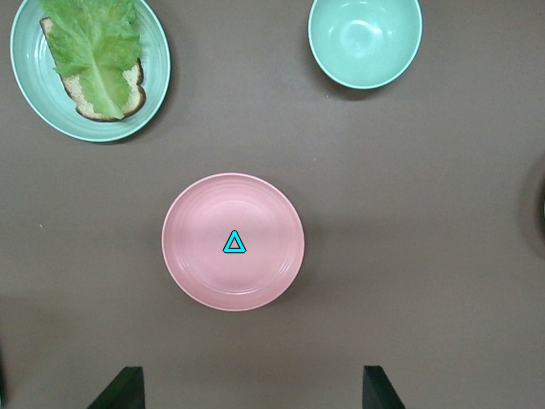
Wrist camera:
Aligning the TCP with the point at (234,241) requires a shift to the left.
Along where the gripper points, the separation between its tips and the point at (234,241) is 14.9 inches.
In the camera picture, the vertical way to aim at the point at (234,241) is up.
